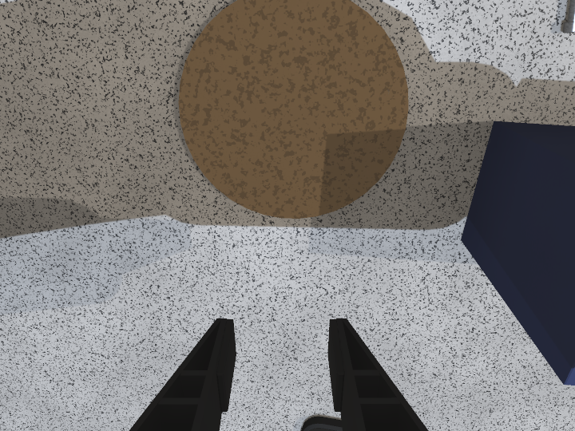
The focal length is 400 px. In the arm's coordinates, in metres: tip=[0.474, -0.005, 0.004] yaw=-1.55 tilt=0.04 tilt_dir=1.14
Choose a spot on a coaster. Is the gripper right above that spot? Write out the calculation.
Coaster: at (293, 104)
Going straight down, the gripper lands at: (290, 222)
Error right in the picture ≈ 0.001 m
Error up in the picture ≈ 0.059 m
Picture right, in the arm's axes = (cos(yaw), sin(yaw)) = (cos(-1.55), sin(-1.55)) = (0.021, -1.000)
Picture up, in the arm's axes = (-sin(yaw), cos(yaw)) = (1.000, 0.021)
Move = error right · picture right + error up · picture up = 0.001 · (0.021, -1.000) + 0.059 · (1.000, 0.021) = (0.059, 0.000) m
New position = tip + move = (0.474, -0.005) + (0.059, 0.000) = (0.533, -0.005) m
Distance to move = √(0.059² + 0.000²) = 0.059 m
Lined up (within 0.02 m)? 0.059 ≥ 0.02, so no
